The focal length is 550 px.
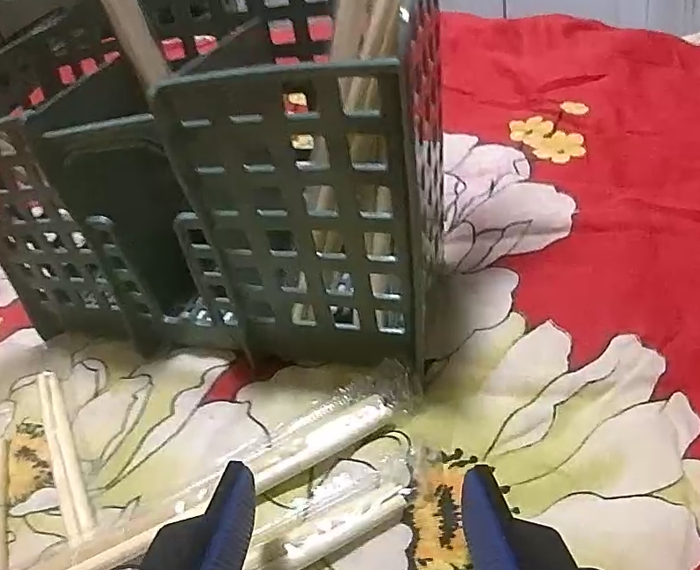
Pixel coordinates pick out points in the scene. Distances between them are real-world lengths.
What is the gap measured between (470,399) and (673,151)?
18.5 cm

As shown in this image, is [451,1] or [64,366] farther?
[451,1]

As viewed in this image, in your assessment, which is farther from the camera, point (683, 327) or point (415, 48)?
point (683, 327)

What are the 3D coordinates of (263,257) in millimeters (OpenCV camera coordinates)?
(-25, -8, 156)

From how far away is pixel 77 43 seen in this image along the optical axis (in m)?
0.193

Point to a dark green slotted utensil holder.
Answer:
(274, 188)

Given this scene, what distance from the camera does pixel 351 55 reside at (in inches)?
6.12

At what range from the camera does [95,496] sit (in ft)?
0.502

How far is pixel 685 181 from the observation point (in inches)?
8.64

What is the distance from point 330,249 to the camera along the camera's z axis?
15.2cm

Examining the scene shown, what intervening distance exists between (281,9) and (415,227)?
0.318 ft

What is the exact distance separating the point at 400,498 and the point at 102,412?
0.112 meters

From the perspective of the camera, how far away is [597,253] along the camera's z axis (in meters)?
0.195

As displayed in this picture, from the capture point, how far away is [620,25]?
1.279m

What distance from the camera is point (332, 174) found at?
13.0cm

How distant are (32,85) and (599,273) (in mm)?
244

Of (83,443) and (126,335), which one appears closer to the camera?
(83,443)

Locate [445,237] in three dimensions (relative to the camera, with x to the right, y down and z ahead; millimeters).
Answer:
(38, -19, 217)
